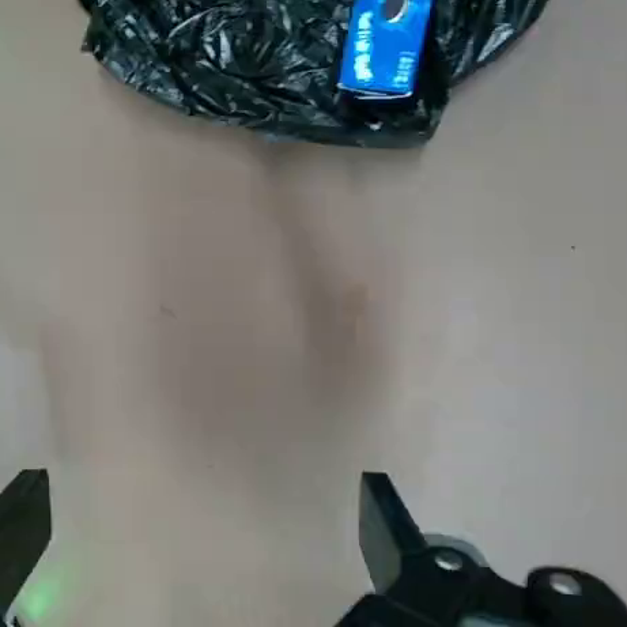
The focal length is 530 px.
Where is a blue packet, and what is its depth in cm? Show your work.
Pixel: (392, 2)
Edges: (350, 26), (423, 41)
Apparent size = √((423 − 350)² + (41 − 26)²) = 75 px
Physical size ≈ 5.4 cm
Distance from the camera = focal length × physical size ÷ apparent size = 530 × 5.4 ÷ 75 = 38.2 cm
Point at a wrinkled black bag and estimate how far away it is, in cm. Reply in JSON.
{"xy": [241, 49], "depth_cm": 46.3}
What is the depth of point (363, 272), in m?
0.512
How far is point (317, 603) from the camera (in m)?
0.672
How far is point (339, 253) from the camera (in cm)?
51.2
